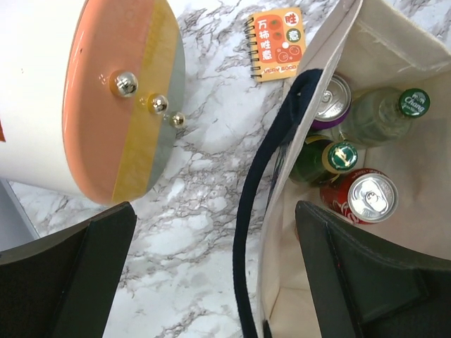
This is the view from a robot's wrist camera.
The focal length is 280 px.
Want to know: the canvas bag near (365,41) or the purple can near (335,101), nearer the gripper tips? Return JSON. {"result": "canvas bag"}
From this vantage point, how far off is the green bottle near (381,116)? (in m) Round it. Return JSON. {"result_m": 0.28}
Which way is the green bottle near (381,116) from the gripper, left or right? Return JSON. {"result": "right"}
